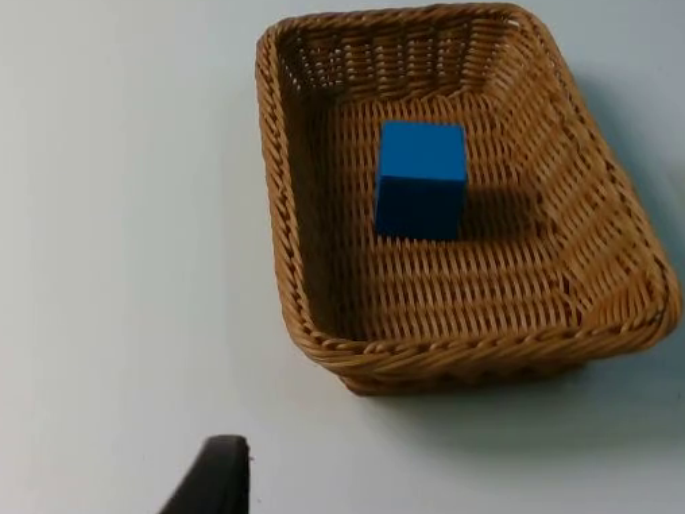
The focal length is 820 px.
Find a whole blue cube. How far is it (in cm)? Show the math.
Location: (422, 157)
Edges: (417, 238), (425, 123)
Apparent size = sqrt((425 - 417)**2 + (238 - 123)**2) = 115 px
Actual size ~ 7.1 cm
Distance = focal length * actual size / apparent size = 820 * 7.1 / 115 = 50.6 cm
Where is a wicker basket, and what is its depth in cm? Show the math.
Location: (557, 279)
Edges: (271, 214), (622, 171)
Apparent size = sqrt((622 - 271)**2 + (214 - 171)**2) = 354 px
Actual size ~ 19.9 cm
Distance = focal length * actual size / apparent size = 820 * 19.9 / 354 = 46.1 cm
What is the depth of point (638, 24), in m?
0.680
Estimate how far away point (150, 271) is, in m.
0.520
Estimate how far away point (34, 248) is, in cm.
53.6
